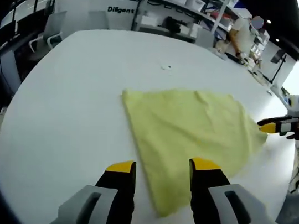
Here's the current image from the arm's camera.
Query: Does the point at <220, 58> sit beyond the 500 millimeters mark from the camera?
Result: Yes.
Query: I'm trying to tell which is farther from the camera, the point at <195, 66> or the yellow garment at pixel <187, 136>.
Result: The point at <195, 66>.
Query: Please report the distance between the lens and the point at <185, 88>.
Result: Around 295 millimeters.
Query: What is the true 3D distance from the yellow garment at pixel <187, 136> to the point at <220, 58>?
Result: Around 988 millimeters.
Query: Say the depth of the point at <235, 24>.
Result: Around 900 millimeters.
Query: For the log: distance between the point at <231, 83> and the point at <185, 88>?
Result: Around 342 millimeters.
Query: Estimate the real-world distance between the point at <111, 151> and the point at <196, 19>.
Result: Around 3207 millimeters.
